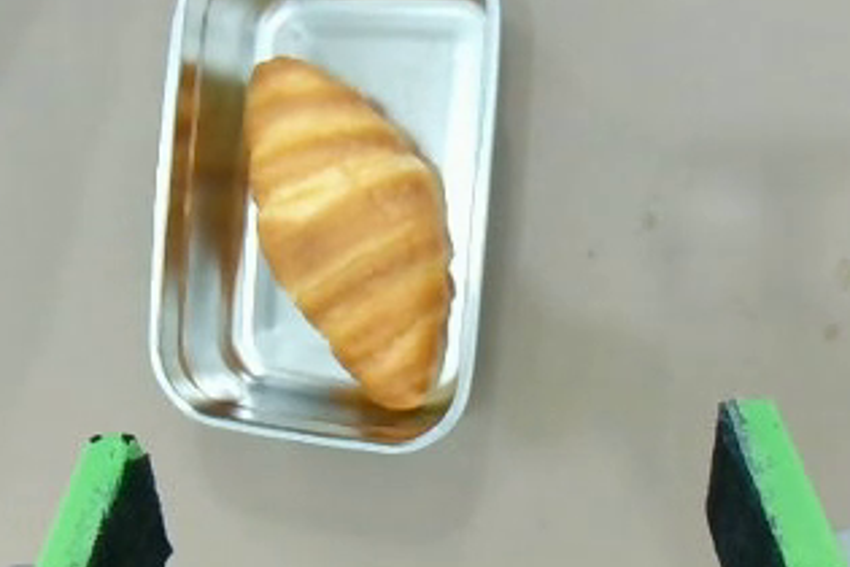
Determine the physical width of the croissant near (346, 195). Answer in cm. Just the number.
6.7

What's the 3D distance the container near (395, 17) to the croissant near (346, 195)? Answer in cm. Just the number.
8.7

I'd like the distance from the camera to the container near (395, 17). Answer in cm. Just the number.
39.3

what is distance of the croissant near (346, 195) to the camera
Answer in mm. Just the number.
349

